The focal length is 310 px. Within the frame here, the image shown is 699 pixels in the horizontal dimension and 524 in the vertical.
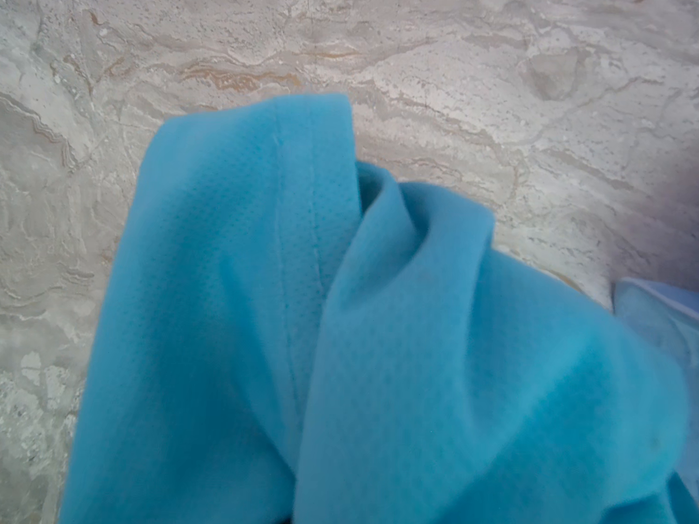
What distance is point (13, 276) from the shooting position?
16.2 cm

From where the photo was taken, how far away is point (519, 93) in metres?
0.183

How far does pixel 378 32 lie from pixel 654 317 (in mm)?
194

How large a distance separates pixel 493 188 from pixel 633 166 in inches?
2.81

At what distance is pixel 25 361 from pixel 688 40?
1.307ft

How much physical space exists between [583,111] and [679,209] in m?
0.065

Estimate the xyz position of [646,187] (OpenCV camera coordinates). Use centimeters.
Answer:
(15.0, -3.6, 17.3)

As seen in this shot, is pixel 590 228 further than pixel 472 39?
No

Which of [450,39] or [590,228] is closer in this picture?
[590,228]

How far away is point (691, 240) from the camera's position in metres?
0.168

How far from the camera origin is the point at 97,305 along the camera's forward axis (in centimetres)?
16.0

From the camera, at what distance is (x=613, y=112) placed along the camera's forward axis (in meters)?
0.181

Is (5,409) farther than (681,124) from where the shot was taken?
No

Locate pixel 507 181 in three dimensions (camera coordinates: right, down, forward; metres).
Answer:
(0.083, -0.040, 0.174)

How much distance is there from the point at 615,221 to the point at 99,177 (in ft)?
0.928

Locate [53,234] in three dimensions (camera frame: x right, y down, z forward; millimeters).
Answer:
(-172, -15, 167)

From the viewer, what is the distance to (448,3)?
194 millimetres

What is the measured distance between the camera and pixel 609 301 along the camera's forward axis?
163 millimetres

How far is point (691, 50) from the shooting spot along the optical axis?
18.8cm

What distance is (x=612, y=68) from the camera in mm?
186

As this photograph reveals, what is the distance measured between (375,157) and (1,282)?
223mm
